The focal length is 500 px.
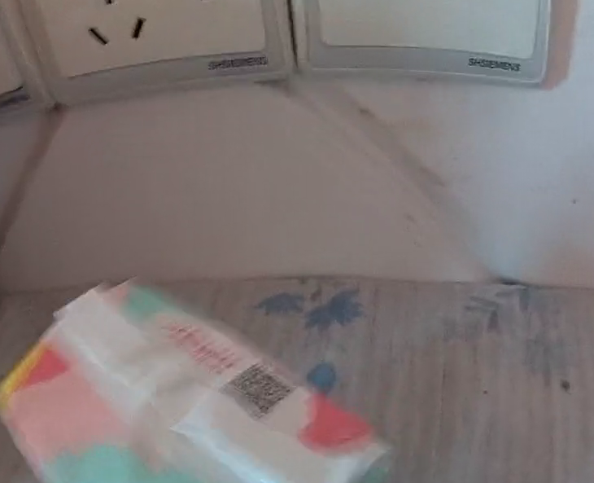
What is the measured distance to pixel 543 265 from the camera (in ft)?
0.663

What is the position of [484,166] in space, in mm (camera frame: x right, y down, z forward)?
(69, -30, 176)

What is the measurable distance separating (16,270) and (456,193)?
194mm

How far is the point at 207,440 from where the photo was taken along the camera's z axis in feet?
0.240

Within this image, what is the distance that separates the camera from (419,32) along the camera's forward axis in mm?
145

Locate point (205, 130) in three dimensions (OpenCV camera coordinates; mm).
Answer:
(-30, -39, 171)

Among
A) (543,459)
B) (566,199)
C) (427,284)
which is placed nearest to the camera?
(543,459)

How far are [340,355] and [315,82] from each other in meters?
0.097

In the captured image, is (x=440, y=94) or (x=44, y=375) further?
(x=440, y=94)

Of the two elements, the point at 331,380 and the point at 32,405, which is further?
the point at 331,380

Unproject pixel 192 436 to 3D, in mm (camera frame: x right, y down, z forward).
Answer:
(-16, 31, 73)

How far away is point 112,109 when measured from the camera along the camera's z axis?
16.4cm

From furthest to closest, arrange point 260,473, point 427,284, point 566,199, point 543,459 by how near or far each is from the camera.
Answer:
point 427,284 → point 566,199 → point 543,459 → point 260,473

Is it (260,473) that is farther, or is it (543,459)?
(543,459)

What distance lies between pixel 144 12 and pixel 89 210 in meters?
0.087

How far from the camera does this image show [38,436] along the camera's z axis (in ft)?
0.249

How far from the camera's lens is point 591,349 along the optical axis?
7.09 inches

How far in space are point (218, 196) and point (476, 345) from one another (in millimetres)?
113

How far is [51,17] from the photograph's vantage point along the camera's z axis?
0.137 m

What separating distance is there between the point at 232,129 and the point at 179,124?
0.059 feet

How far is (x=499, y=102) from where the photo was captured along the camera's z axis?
0.160m

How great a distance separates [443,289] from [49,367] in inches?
6.47

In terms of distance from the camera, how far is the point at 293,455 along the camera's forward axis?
0.240 feet
